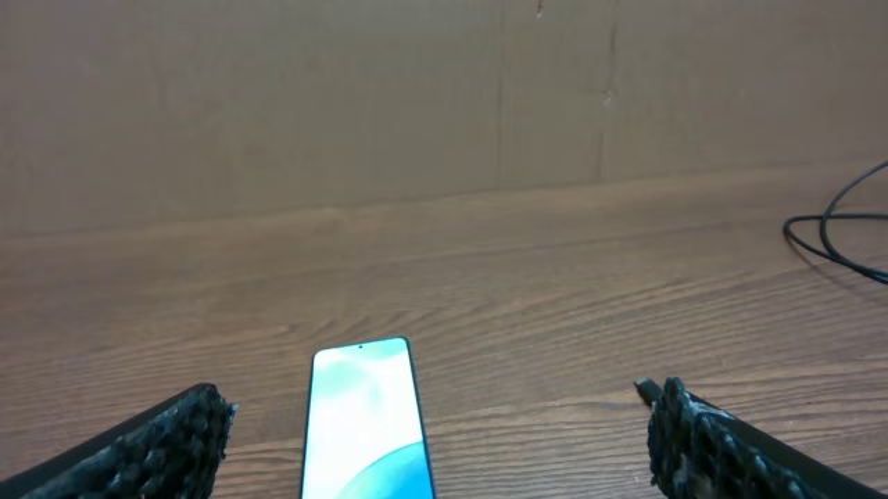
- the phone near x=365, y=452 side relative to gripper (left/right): Left.
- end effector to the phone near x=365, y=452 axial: 12 centimeters.
